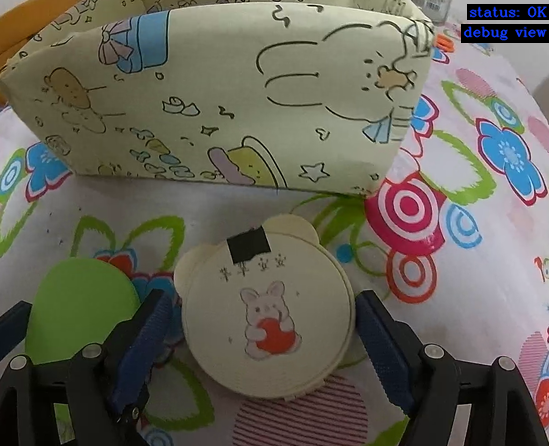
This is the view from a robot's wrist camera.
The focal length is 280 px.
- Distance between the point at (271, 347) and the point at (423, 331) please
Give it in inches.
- 2.8 inches
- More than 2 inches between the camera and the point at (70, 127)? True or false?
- true
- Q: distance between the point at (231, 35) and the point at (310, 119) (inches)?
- 1.6 inches
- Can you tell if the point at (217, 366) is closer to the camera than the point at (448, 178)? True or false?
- true
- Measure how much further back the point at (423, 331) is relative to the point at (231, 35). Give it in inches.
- 1.8 inches
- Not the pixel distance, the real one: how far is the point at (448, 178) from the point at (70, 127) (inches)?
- 8.6 inches
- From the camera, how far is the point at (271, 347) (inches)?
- 4.1 inches
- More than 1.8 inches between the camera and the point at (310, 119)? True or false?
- true
